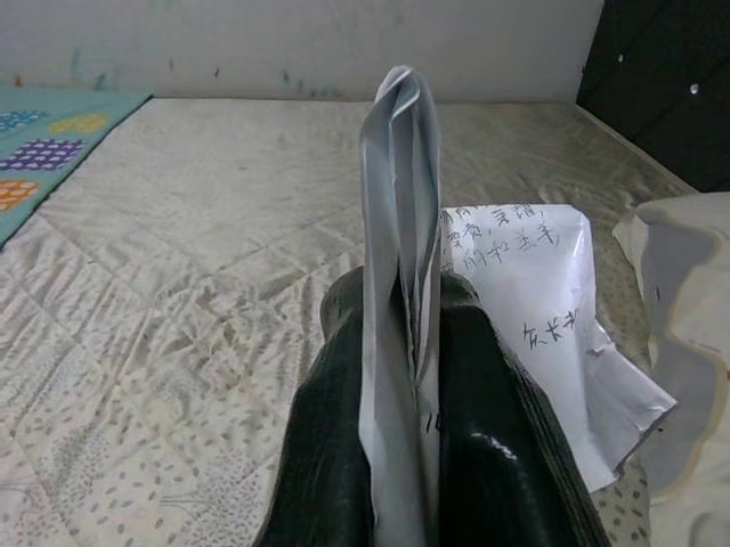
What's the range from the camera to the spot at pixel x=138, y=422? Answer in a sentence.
Seen from the camera, the spot at pixel x=138, y=422 lies at a depth of 0.473 m.

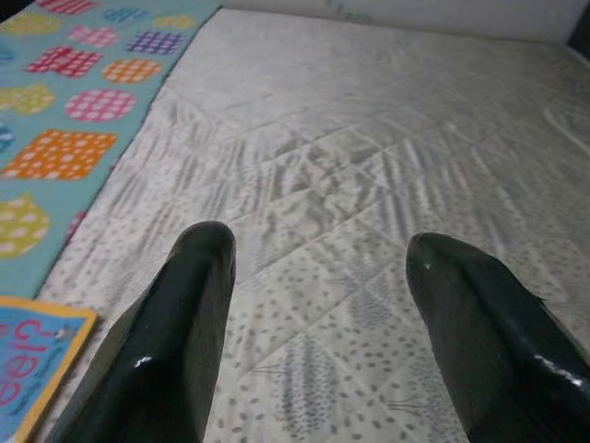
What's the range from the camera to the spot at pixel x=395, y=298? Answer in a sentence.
Seen from the camera, the spot at pixel x=395, y=298 lies at a depth of 0.471 m.

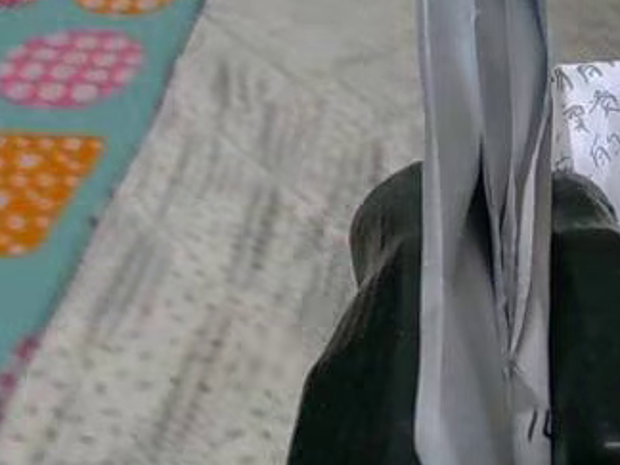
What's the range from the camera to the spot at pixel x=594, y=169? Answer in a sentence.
Seen from the camera, the spot at pixel x=594, y=169 lies at a depth of 0.120 m.

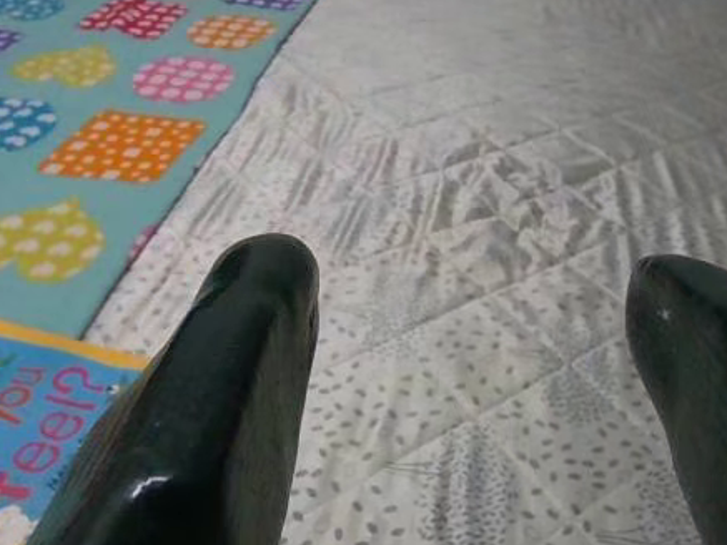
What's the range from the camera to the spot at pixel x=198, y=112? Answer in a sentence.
Seen from the camera, the spot at pixel x=198, y=112 lies at a depth of 0.836 m.

